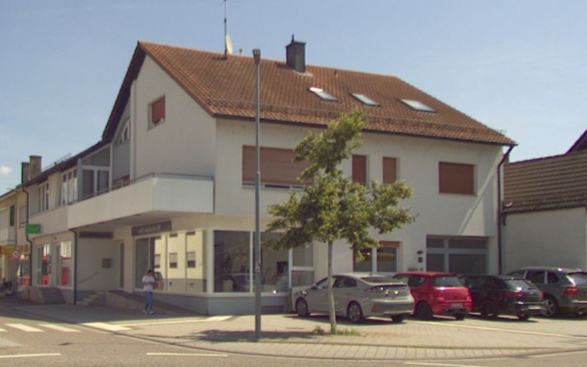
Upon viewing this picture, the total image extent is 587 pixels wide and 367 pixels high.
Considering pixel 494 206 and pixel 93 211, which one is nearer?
pixel 93 211

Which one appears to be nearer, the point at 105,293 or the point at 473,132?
the point at 473,132

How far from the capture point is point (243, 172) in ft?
82.0

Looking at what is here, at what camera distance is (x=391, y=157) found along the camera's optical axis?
2824cm

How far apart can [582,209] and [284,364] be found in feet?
63.3

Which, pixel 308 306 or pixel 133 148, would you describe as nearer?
pixel 308 306

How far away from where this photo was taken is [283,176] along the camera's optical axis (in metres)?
25.8

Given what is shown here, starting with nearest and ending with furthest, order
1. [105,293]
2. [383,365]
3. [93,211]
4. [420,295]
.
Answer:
[383,365]
[420,295]
[93,211]
[105,293]

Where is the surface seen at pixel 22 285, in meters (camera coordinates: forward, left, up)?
(41.95, 16.90, -6.10)

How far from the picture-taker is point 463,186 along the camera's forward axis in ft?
99.2

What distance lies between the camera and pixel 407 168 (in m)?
28.5

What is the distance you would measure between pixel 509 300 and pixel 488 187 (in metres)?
7.82

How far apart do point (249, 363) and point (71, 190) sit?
2400cm

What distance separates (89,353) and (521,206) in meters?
22.2

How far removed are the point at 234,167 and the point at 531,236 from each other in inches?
494

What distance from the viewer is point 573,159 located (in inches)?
1248

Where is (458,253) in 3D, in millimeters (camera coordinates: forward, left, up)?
(29924, -6429, -2768)

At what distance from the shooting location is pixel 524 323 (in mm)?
23479

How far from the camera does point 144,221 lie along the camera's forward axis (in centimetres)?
2760

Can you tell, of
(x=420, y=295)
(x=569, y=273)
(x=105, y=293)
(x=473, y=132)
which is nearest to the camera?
(x=420, y=295)

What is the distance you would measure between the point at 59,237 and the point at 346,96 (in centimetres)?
1570

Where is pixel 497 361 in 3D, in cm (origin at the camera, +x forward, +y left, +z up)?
(1330, -356, -311)

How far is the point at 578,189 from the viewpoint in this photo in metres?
29.2
